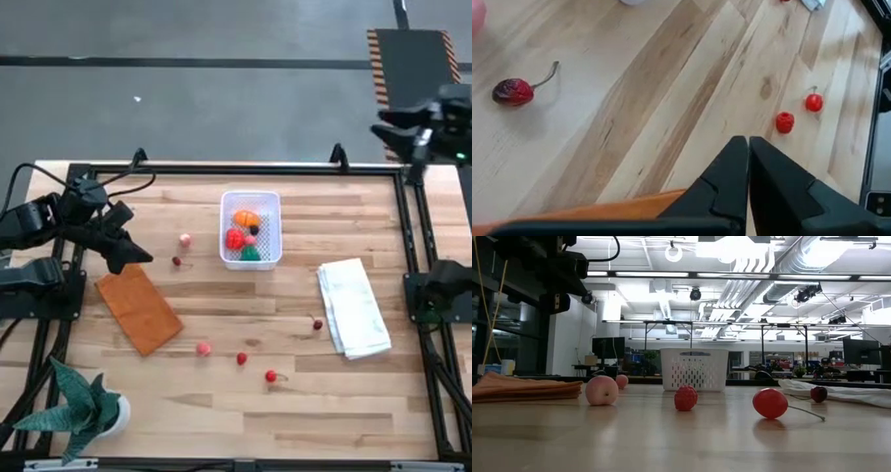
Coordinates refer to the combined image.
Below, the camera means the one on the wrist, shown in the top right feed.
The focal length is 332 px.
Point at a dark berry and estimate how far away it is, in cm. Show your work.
Location: (515, 92)
Opposite edges: (512, 78), (512, 105)
Apparent span = 105 - 78 = 27 px
Actual span: about 1.8 cm
Distance from the camera = focal length * actual span / apparent span = 332 * 1.8 / 27 = 22.1 cm
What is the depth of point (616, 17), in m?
0.294
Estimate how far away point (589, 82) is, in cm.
26.4
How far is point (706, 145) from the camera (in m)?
0.330
